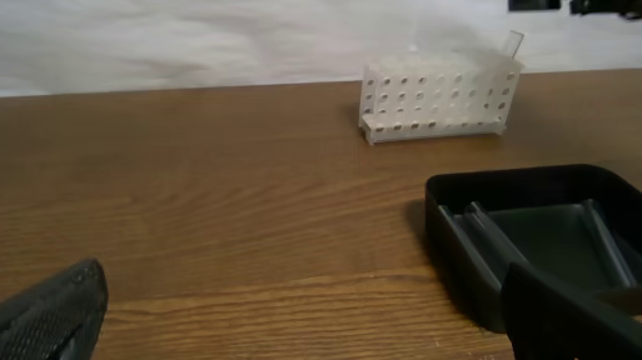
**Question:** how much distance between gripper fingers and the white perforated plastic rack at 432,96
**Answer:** The white perforated plastic rack at 432,96 is 41.5 centimeters away.

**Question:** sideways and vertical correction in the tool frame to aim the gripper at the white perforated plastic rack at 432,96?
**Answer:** The sideways and vertical offset from the gripper's axis to the white perforated plastic rack at 432,96 is 14.3 centimeters right and 9.4 centimeters down.

